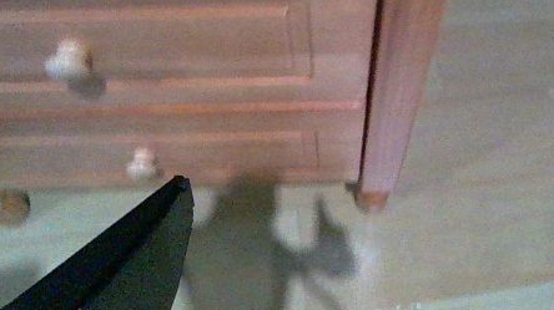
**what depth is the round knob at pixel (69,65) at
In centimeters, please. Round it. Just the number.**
29

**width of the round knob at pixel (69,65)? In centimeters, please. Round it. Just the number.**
3

